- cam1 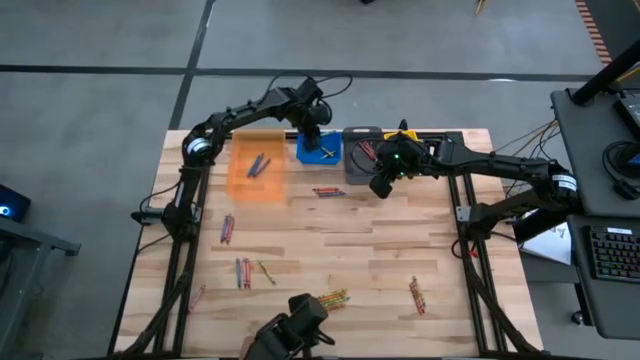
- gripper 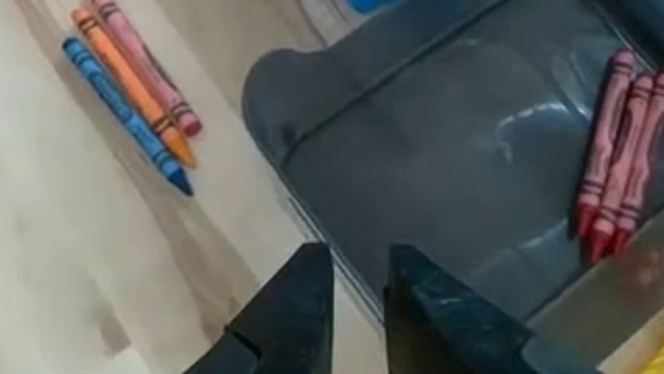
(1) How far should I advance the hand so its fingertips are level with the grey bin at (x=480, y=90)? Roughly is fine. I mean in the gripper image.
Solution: 204 millimeters
